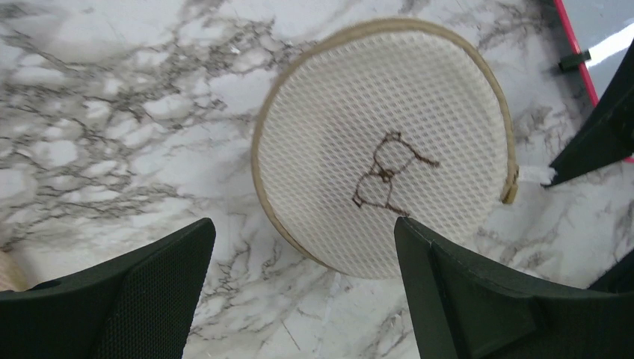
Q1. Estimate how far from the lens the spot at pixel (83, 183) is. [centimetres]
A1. Approx. 25.8 cm

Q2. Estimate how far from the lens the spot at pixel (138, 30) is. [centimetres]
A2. Approx. 29.0 cm

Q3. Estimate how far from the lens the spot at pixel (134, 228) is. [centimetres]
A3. Approx. 26.2 cm

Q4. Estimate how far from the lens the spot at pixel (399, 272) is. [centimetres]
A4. Approx. 21.6 cm

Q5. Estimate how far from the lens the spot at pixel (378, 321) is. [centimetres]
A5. Approx. 30.4 cm

